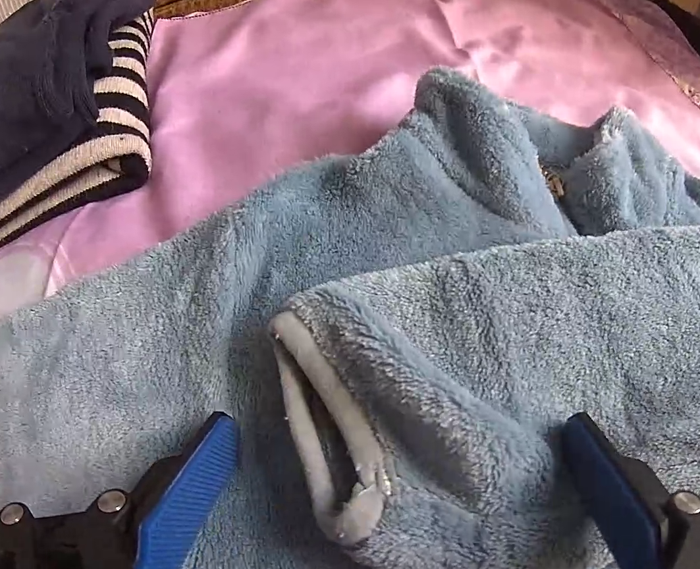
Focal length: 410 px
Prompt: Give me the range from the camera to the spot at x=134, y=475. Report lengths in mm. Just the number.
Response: 96

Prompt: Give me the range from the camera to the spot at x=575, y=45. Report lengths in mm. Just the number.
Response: 285

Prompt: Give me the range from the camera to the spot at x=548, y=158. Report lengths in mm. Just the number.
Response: 178

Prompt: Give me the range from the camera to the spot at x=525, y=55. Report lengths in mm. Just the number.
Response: 267

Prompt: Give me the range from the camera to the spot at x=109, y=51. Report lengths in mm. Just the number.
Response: 183

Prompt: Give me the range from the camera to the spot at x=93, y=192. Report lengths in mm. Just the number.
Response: 194

